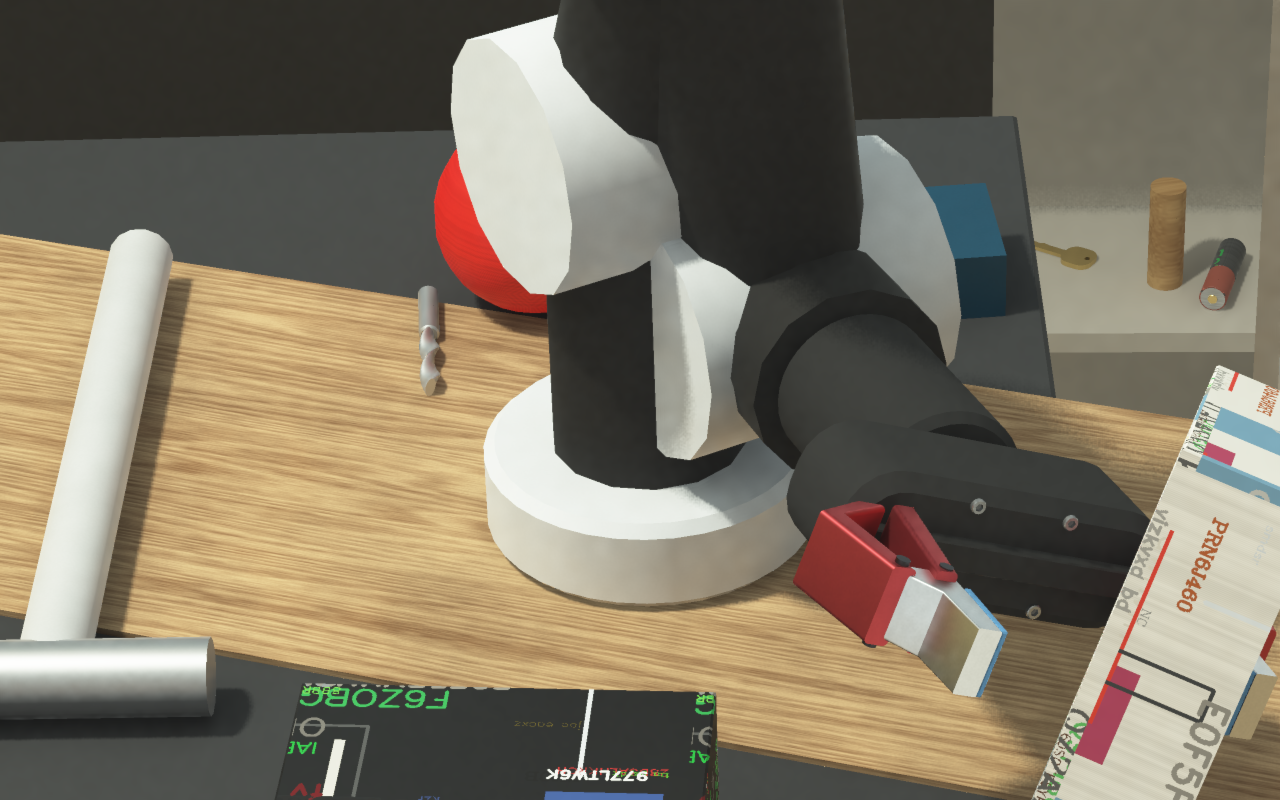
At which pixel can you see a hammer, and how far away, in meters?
(87,528), 1.530 meters

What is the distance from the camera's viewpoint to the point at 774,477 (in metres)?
1.52

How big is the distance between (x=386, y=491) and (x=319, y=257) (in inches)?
6.86

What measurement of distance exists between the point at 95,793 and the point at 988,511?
1.056ft

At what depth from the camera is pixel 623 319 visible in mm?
1483

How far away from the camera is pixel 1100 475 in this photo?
4.549 ft

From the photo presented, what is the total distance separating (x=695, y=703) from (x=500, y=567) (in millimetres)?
211

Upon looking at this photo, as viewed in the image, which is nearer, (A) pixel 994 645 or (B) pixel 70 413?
(A) pixel 994 645

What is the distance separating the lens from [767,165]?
1420 millimetres

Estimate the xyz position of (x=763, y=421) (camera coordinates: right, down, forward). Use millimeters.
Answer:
(41, 7, 1444)

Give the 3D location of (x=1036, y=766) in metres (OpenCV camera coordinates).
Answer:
(0.131, 0.121, 1.439)

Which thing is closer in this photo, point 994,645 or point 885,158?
point 994,645

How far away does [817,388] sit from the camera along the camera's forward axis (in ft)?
4.64

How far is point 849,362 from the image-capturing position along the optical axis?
1.41 meters

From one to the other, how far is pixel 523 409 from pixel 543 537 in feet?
0.22

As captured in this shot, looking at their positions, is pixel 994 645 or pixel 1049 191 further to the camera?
pixel 1049 191

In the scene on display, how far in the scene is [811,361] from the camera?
1.43 meters

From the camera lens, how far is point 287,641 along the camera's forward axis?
1.51m
